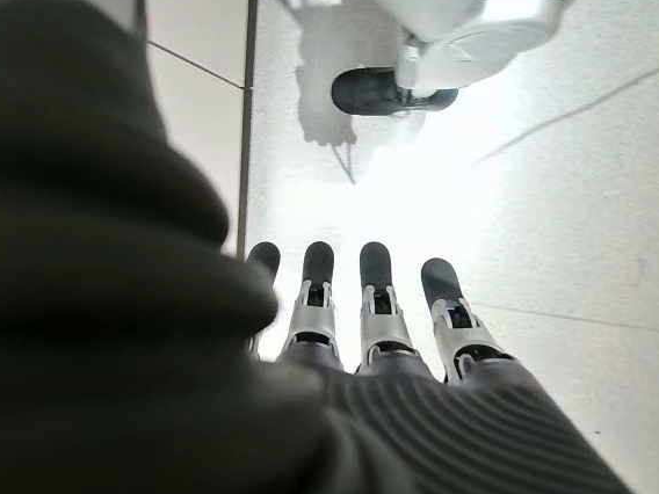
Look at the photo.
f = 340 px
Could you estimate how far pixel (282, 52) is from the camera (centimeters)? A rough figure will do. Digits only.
54
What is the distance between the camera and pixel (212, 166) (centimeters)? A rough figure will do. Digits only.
43
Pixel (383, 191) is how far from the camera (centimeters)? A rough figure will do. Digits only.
57
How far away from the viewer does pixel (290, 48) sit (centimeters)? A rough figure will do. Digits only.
53
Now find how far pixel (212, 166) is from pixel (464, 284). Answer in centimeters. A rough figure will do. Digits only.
43
